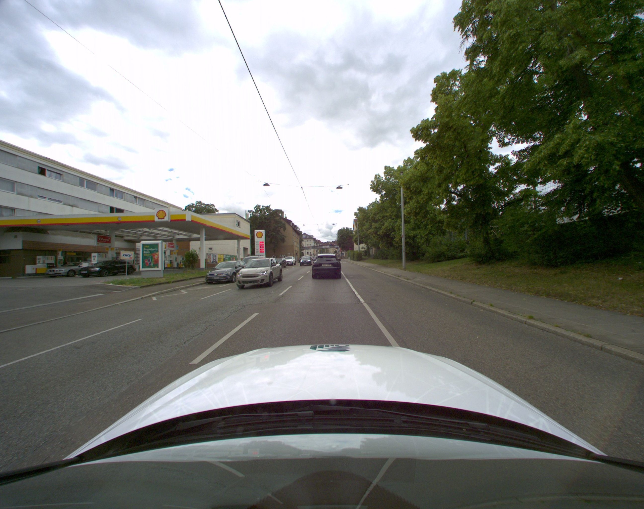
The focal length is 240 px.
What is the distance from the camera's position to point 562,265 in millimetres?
9807

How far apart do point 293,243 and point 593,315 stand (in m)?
67.1

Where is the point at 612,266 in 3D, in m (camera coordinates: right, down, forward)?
(9.72, 0.46, 8.19)

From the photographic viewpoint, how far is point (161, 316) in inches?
267

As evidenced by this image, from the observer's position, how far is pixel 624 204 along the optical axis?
8199 mm

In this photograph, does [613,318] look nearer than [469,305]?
Yes

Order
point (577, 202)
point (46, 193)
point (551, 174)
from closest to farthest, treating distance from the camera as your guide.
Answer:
point (551, 174) < point (577, 202) < point (46, 193)

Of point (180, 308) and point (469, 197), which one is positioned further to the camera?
point (469, 197)

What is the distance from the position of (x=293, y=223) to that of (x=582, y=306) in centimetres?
7417

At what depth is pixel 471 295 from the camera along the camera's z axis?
794cm

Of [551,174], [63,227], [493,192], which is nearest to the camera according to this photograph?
[551,174]

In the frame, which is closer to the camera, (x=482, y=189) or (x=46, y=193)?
(x=482, y=189)

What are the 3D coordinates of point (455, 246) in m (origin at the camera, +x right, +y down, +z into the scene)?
(11.17, -0.53, 20.90)

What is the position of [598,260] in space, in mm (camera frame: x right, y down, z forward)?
(10119, 258, 8972)

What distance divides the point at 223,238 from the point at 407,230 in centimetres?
2831

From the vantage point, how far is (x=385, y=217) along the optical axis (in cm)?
2621

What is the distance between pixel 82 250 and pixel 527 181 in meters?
41.6

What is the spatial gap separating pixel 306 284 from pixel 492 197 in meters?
11.2

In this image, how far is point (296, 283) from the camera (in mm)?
13379

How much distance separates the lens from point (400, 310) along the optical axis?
668 cm

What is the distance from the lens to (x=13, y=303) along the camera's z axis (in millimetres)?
8859

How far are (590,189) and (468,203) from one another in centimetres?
735

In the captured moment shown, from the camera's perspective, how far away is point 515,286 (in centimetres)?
853
